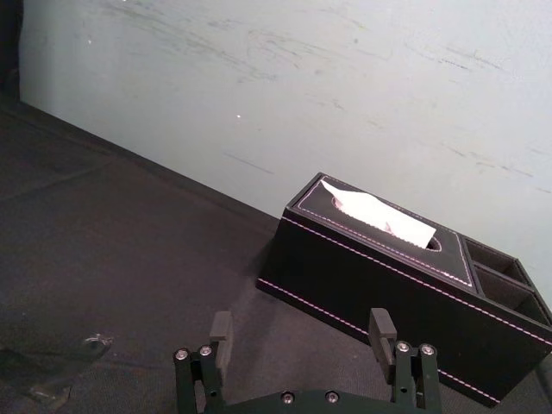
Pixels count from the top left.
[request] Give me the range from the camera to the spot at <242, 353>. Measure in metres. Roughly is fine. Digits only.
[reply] 0.27
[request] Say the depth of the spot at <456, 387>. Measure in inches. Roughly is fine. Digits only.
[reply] 12
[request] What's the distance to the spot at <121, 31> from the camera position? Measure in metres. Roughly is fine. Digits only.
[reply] 0.74
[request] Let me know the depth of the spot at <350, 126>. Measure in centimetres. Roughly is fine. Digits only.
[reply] 64
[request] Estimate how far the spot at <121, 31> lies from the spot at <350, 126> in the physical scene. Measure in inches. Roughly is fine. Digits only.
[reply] 21
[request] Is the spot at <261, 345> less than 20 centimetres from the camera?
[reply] nope
